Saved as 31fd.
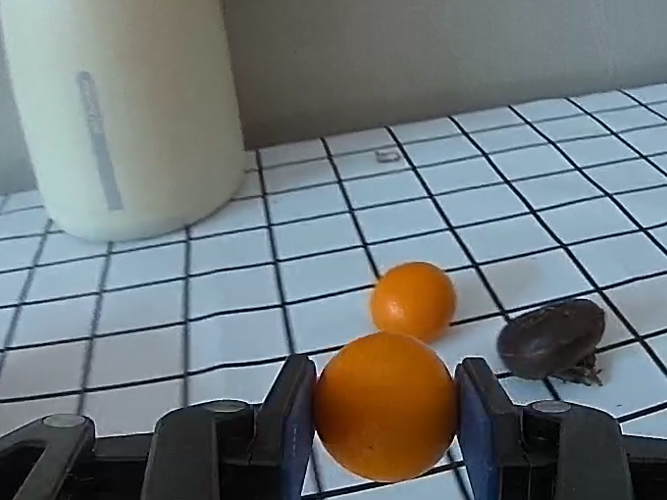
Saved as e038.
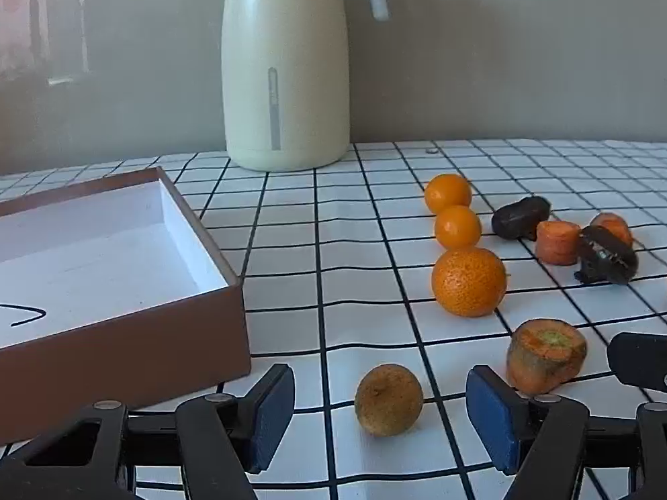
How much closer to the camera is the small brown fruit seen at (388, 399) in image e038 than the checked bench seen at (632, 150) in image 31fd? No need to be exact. 29 centimeters
